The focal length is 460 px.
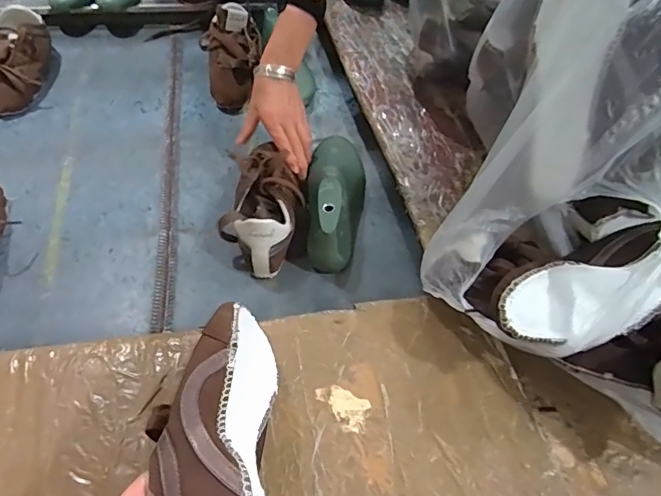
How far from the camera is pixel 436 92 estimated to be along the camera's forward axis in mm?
818

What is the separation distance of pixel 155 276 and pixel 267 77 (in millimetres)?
325

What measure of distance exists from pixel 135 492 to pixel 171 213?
1.469 feet

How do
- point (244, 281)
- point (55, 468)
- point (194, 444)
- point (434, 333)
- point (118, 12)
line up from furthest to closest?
1. point (118, 12)
2. point (244, 281)
3. point (434, 333)
4. point (55, 468)
5. point (194, 444)

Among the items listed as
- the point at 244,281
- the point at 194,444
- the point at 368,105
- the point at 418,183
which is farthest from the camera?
the point at 368,105

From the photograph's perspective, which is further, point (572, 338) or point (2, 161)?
point (2, 161)

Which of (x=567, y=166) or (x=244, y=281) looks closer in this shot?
(x=567, y=166)

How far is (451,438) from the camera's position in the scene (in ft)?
1.449

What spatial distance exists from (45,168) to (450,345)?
641mm

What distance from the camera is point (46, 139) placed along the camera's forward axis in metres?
0.719

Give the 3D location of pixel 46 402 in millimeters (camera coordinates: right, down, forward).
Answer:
(-278, 151, 428)

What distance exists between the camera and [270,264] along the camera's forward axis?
57.2cm

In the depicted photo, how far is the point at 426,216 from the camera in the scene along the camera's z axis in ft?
2.081

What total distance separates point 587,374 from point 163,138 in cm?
66.7

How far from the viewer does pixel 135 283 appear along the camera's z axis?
0.578m

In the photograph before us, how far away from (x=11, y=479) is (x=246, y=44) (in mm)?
725

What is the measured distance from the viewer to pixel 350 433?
43.8cm

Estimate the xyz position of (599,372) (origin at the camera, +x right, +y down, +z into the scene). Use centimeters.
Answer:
(24.9, 11.6, 45.3)

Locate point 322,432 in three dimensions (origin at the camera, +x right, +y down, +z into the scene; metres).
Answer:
(-0.009, 0.174, 0.435)

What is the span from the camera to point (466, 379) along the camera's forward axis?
1.577ft

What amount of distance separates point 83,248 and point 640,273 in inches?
24.20

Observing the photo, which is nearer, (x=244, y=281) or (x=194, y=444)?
(x=194, y=444)

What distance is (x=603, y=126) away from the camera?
1.400ft
